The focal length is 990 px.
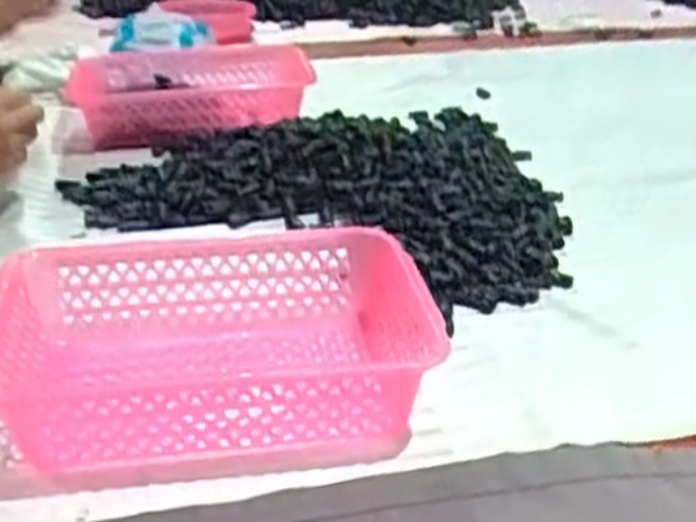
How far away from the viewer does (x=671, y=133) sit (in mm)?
1442

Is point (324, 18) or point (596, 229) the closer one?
point (596, 229)

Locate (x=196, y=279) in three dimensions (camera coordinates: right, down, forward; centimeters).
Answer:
(-12.5, 1.6, 81.2)

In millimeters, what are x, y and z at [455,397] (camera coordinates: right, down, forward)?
(79, 101, 730)

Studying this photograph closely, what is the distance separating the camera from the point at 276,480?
637mm

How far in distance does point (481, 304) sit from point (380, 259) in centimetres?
13.2

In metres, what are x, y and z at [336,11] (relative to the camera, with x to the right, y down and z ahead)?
(-0.024, -0.500, 1.974)

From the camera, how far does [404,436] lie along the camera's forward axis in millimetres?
683

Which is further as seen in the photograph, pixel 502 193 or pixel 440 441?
pixel 502 193

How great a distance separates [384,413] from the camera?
66.7 centimetres

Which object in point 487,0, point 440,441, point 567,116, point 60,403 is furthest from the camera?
point 487,0

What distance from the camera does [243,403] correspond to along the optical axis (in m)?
0.646

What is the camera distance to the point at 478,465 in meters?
0.651

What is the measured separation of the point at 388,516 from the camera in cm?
61.5

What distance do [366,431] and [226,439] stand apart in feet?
0.313

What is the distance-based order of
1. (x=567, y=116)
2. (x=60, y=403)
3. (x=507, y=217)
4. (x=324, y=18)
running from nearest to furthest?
1. (x=60, y=403)
2. (x=507, y=217)
3. (x=567, y=116)
4. (x=324, y=18)

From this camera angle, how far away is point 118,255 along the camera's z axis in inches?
30.83

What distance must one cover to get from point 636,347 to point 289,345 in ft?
0.927

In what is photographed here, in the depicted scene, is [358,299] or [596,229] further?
[596,229]

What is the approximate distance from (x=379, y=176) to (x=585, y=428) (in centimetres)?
42.5

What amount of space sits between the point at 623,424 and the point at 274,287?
0.297m

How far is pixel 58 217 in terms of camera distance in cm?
108.0
